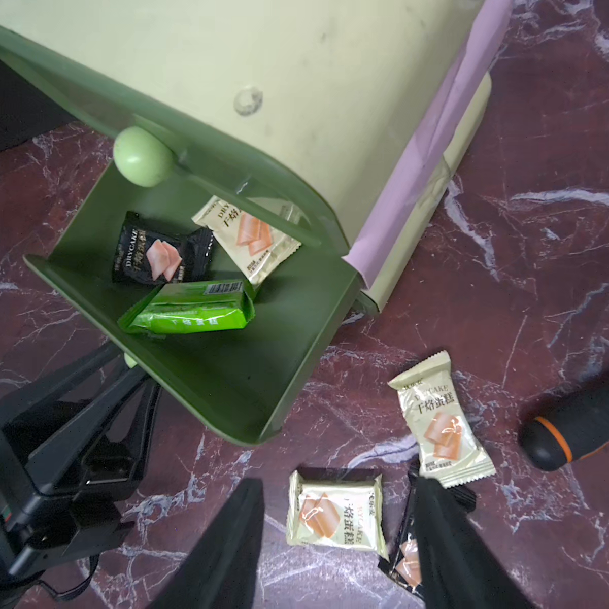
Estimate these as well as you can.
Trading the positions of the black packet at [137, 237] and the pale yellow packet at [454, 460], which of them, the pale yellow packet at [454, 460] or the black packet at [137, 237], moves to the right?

the black packet

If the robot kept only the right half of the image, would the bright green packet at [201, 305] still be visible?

no

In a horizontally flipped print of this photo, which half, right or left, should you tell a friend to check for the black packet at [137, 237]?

right

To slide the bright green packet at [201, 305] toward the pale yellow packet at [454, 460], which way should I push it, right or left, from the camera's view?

right

